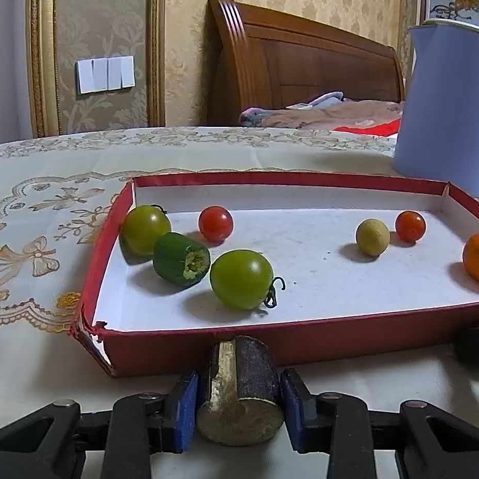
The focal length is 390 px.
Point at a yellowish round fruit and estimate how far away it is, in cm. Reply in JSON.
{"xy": [371, 235], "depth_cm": 26.8}
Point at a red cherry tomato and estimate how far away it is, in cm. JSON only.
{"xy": [216, 223], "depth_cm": 27.6}
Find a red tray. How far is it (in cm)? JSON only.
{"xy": [342, 305], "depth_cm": 23.0}
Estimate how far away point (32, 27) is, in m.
0.640
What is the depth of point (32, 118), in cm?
75.7
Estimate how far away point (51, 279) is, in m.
0.240
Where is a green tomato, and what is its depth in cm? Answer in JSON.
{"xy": [146, 223], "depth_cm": 25.0}
